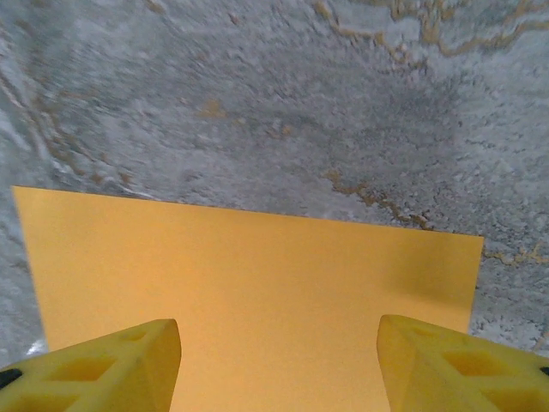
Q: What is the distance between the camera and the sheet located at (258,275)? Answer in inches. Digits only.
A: 4.7
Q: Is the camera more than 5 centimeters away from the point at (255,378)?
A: Yes.
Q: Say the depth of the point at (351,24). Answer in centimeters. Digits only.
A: 9.1
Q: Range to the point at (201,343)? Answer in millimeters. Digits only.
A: 140
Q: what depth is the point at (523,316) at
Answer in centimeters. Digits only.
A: 9.4
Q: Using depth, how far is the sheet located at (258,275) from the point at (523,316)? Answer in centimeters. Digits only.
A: 8.1
